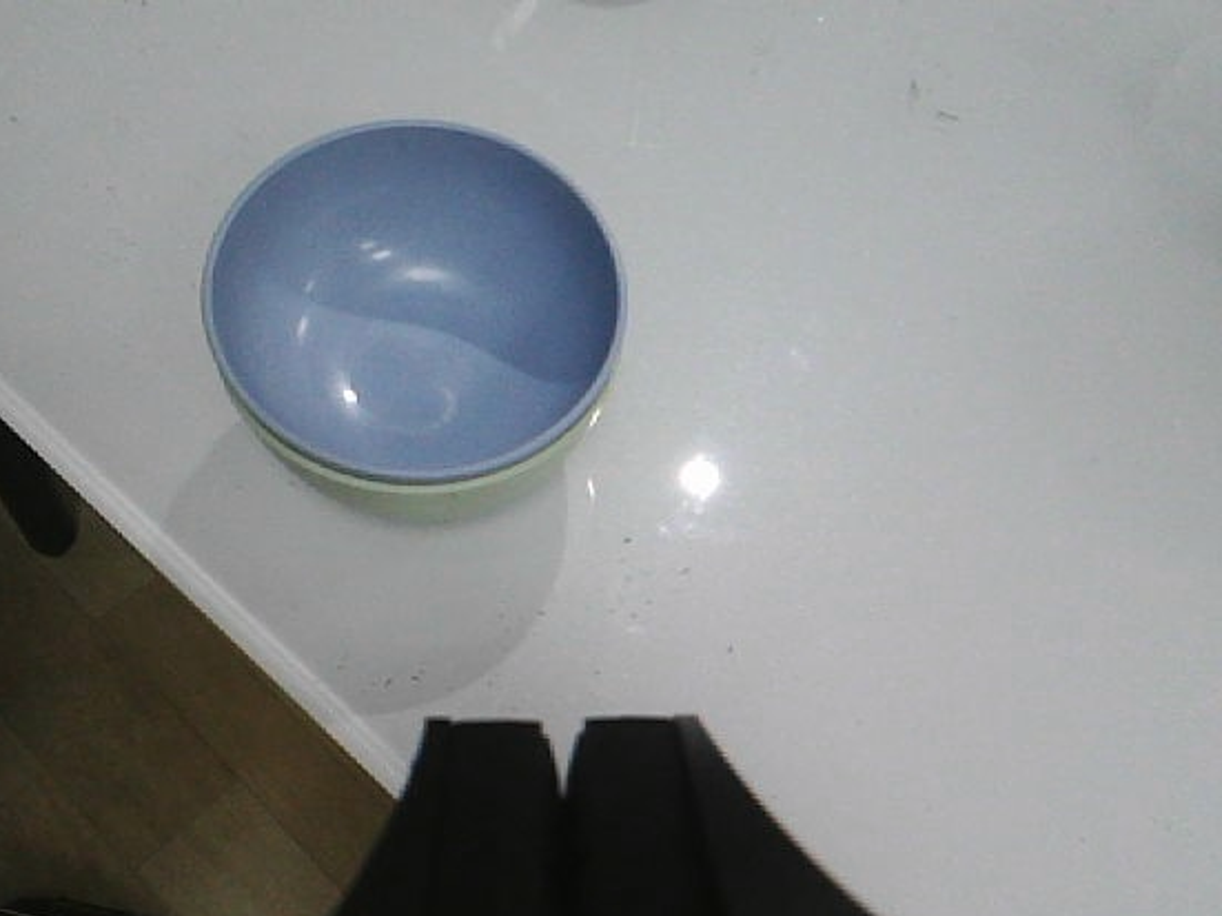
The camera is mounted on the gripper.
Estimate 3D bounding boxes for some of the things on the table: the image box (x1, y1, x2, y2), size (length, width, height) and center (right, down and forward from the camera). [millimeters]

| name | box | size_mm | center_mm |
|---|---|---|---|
| blue bowl | [202, 122, 623, 488] | [132, 124, 78] | [-69, -36, 377] |

